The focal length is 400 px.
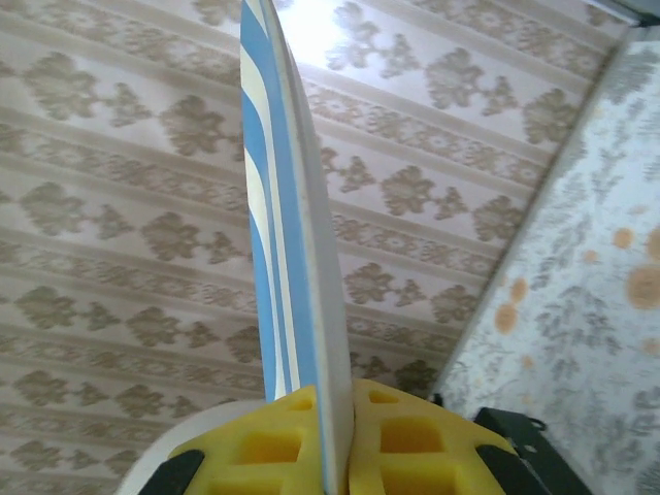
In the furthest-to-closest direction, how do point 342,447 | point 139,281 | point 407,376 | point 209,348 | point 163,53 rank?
point 407,376 > point 209,348 > point 139,281 > point 163,53 > point 342,447

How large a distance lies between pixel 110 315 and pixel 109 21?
1.168 ft

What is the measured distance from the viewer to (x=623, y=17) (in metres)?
0.451

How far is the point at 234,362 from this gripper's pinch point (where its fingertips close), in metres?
0.544

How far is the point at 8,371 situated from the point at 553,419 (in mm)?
696

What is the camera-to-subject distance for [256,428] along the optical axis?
70 mm

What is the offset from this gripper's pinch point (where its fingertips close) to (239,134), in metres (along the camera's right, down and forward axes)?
(-0.109, -0.165, 0.370)

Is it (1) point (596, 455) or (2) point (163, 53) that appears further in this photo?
(2) point (163, 53)

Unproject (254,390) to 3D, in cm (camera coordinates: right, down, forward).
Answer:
(-12.3, 22.3, 62.7)

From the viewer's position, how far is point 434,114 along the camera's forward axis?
0.480 m

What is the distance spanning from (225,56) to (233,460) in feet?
1.468

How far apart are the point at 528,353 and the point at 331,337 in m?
0.472

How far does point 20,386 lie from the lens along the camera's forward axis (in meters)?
0.568

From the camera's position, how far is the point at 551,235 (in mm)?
477

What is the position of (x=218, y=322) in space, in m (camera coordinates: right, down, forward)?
(-0.162, 0.106, 0.567)

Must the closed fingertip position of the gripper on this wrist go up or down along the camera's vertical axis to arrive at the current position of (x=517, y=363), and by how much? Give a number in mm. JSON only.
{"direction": "down", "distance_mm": 103}

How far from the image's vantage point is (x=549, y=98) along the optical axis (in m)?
0.489

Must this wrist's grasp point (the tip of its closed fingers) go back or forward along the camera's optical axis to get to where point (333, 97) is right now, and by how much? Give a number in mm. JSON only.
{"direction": "forward", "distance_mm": 365}

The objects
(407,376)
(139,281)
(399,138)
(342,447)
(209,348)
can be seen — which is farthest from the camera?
(407,376)

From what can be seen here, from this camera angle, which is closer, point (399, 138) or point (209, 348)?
point (399, 138)

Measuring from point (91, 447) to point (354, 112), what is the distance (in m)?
0.648

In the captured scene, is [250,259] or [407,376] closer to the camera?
[250,259]

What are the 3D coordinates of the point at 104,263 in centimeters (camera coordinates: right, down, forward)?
(-29.0, 2.1, 50.8)

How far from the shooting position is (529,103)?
19.23 inches

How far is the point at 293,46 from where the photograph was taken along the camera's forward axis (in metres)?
0.431

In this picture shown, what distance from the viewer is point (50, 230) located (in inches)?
18.92

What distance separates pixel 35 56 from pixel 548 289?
1.981ft
